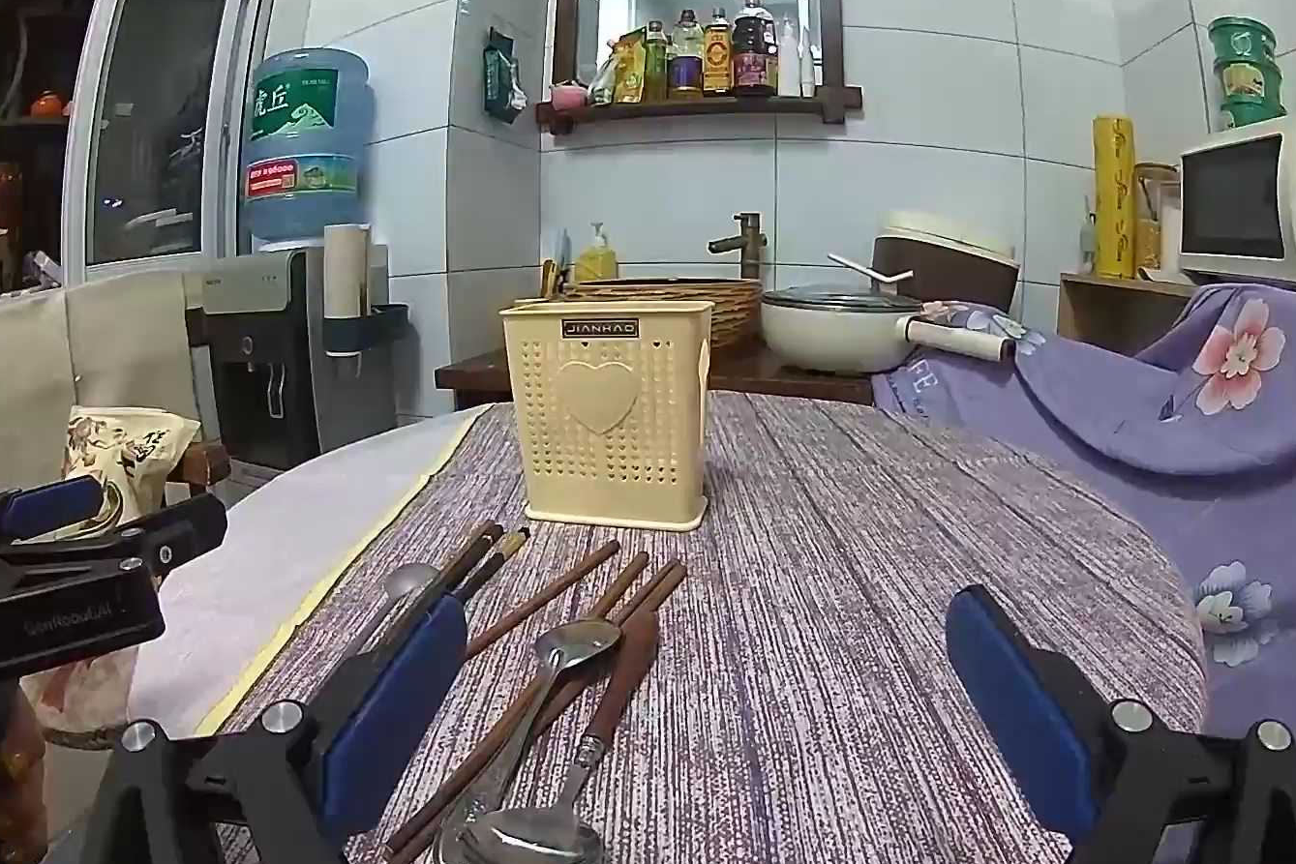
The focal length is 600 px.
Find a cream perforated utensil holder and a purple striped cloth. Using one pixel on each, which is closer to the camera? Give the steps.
Cream perforated utensil holder: pixel (604, 380), depth: about 39.4 cm
Purple striped cloth: pixel (829, 856), depth: about 15.8 cm
Depths: 15.8 < 39.4
Closer to the camera: purple striped cloth
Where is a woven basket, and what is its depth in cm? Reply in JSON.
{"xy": [733, 301], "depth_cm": 103.3}
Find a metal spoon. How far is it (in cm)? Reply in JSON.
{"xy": [528, 848], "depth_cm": 14.1}
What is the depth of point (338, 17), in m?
0.977
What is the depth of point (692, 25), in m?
1.170
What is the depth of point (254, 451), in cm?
96.0
